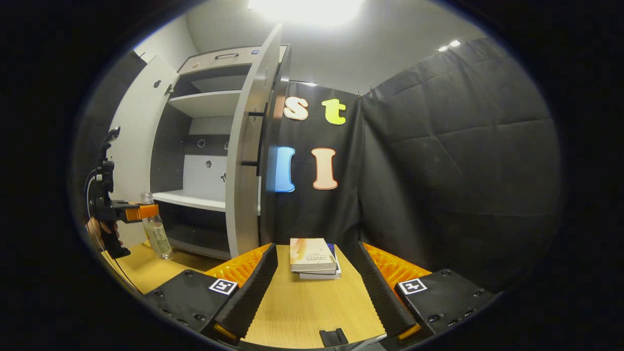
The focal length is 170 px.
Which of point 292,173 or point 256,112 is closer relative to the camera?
point 256,112

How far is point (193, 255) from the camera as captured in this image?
54.2cm

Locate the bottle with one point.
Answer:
(156,234)

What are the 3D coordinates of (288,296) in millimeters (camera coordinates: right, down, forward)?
(-89, 487, 416)

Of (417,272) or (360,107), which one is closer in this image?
(417,272)

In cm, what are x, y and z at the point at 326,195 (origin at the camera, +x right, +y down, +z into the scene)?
(9.5, 14.8, 106.6)

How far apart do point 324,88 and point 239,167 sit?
130.9cm

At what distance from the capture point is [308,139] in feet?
3.54

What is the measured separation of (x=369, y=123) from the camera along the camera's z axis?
3.733 ft

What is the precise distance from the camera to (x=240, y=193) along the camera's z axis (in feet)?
0.82

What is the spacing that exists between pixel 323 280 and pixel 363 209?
638 mm

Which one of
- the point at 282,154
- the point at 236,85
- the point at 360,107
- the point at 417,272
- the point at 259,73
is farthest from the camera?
the point at 360,107

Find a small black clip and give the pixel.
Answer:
(332, 338)

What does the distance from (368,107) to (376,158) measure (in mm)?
522

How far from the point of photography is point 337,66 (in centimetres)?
128.7

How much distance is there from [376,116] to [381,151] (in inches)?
13.14

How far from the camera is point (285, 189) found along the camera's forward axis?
0.93 metres

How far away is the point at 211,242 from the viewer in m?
0.56

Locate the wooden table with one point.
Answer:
(306, 304)

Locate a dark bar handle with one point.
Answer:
[263, 138]

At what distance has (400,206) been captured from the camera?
0.79 metres
